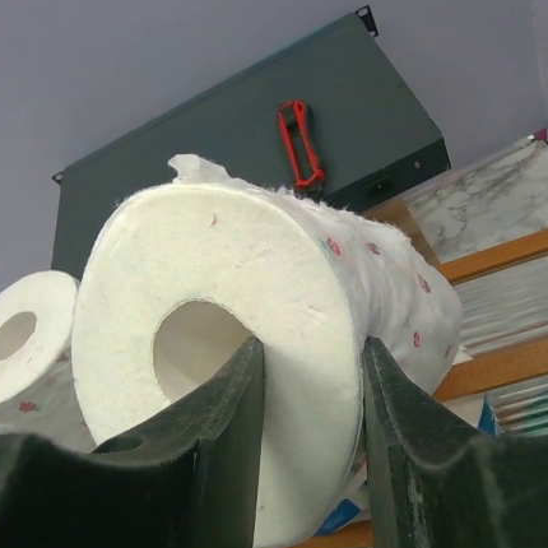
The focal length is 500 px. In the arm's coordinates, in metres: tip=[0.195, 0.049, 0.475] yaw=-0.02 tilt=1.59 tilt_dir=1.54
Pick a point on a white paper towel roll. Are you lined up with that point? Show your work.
White paper towel roll: pixel (7, 377)
Going straight down, the gripper lands at: (316, 350)
Error right in the image ≈ -0.238 m
Error up in the image ≈ 0.076 m, ignoring height (the point only appears below the landing spot because of the viewpoint)
Image right, in the arm's axes = (cos(yaw), sin(yaw)) = (cos(-0.02), sin(-0.02)) = (1.000, -0.020)
Image up, in the arm's axes = (-sin(yaw), cos(yaw)) = (0.020, 1.000)
Move = error right · image right + error up · image up = -0.238 · (1.000, -0.020) + 0.076 · (0.020, 1.000) = (-0.236, 0.081) m
New position = tip + move = (0.195, 0.049) + (-0.236, 0.081) = (-0.041, 0.130) m
Distance to move = √((-0.236)² + 0.081²) = 0.250 m
Lined up (within 0.02 m)? 0.250 ≥ 0.02, so no
